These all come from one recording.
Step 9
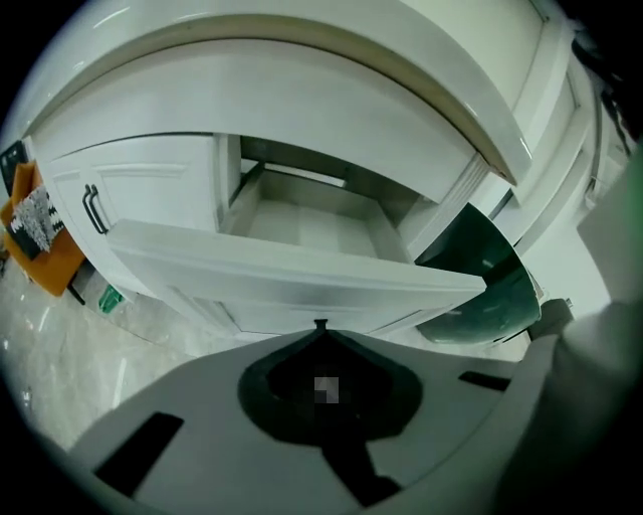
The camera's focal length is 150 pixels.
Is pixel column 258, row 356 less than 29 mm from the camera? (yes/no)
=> No
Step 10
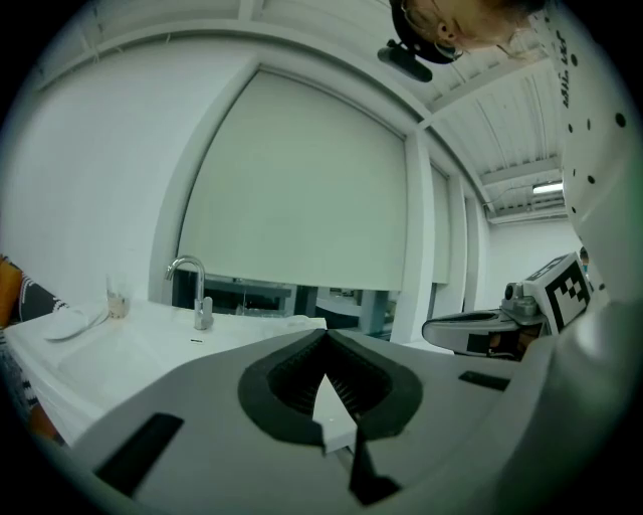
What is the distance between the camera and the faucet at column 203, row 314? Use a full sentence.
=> The distance between the lens and the faucet at column 203, row 314 is 396 mm.
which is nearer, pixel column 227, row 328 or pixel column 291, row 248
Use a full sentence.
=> Looking at pixel column 227, row 328 and pixel column 291, row 248, what sits nearer the lens is pixel column 227, row 328.
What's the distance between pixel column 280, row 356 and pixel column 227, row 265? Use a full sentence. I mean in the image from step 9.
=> Measured in 3D, the distance from pixel column 280, row 356 to pixel column 227, row 265 is 54 mm.
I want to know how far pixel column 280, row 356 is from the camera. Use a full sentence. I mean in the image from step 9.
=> Pixel column 280, row 356 sits 70 mm from the camera.
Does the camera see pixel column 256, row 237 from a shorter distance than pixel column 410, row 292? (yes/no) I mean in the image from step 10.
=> Yes
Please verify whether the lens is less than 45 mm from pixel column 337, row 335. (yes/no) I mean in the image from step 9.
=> No
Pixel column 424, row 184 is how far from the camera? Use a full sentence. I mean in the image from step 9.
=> The distance between the lens and pixel column 424, row 184 is 160 mm.
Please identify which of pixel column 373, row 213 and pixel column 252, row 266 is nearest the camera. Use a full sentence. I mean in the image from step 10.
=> Of pixel column 373, row 213 and pixel column 252, row 266, the one in front from the camera's view is pixel column 252, row 266.
